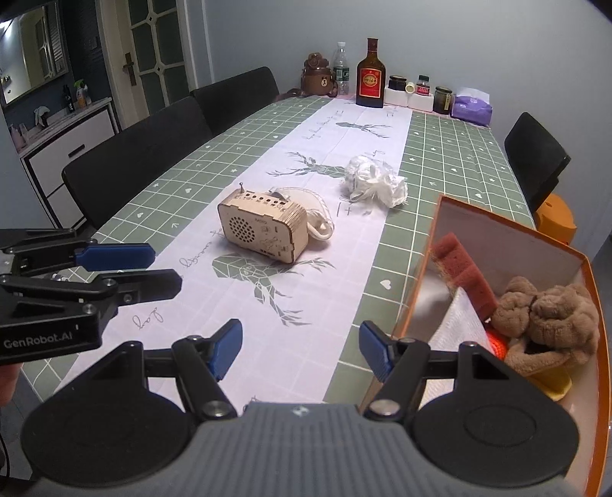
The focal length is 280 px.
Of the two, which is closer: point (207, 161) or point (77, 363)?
point (77, 363)

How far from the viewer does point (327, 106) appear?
87.3 centimetres

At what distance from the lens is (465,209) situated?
27.4 centimetres

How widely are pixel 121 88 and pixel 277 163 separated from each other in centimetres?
171.7

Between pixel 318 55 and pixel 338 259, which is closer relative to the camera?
pixel 338 259

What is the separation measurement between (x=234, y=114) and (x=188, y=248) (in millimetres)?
575

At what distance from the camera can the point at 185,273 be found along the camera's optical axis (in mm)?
373

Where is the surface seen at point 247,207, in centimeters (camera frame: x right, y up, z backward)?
(-6.7, 6.2, -34.8)

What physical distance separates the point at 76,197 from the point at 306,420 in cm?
59.8

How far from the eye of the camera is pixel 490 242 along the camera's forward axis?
0.917 ft

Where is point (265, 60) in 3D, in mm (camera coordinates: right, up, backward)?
(-157, 858, -1030)

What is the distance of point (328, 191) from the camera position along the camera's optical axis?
0.498 meters

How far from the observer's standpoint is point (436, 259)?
0.781ft

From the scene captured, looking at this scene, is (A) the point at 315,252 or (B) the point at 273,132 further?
(B) the point at 273,132

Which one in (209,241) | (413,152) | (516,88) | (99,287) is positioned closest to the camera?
(99,287)

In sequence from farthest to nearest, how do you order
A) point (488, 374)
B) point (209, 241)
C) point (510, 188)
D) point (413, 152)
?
point (413, 152), point (510, 188), point (209, 241), point (488, 374)

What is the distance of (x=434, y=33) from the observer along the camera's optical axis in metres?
0.710

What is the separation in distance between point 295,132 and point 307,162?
18.4 centimetres

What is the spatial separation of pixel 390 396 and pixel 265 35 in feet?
4.346

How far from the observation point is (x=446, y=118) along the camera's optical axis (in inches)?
32.77

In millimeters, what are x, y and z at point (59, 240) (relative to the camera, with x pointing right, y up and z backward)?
(-165, 12, -143)

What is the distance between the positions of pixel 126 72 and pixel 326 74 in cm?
146.9

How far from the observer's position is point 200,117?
2.235 feet
